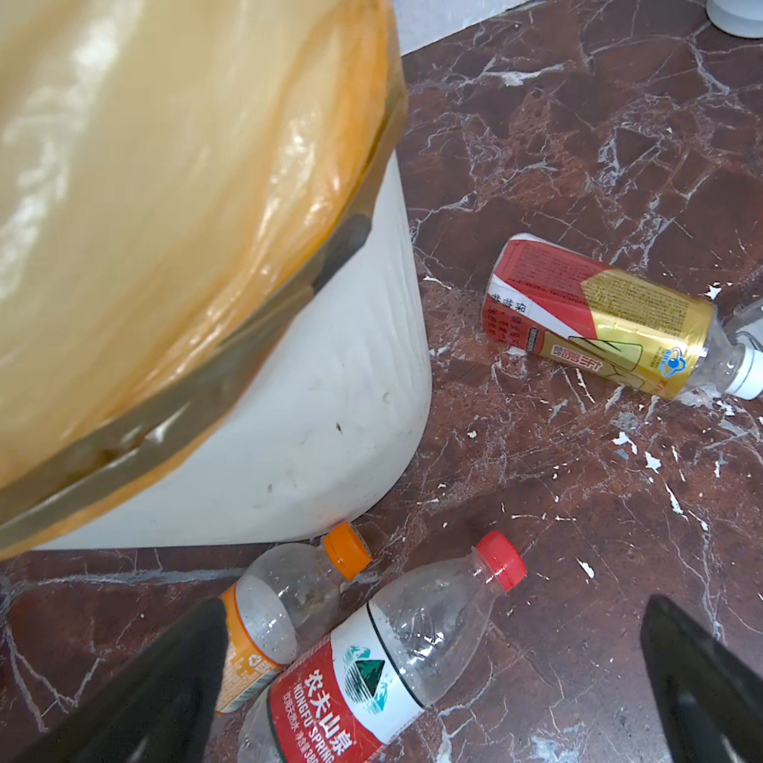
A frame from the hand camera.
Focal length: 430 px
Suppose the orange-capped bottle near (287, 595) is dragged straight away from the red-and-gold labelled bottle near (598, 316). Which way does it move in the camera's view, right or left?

left

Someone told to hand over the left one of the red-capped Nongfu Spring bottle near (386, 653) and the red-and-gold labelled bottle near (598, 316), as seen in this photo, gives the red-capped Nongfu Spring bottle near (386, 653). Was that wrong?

no

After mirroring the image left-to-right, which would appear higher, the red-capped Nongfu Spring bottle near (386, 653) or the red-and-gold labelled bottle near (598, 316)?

the red-and-gold labelled bottle

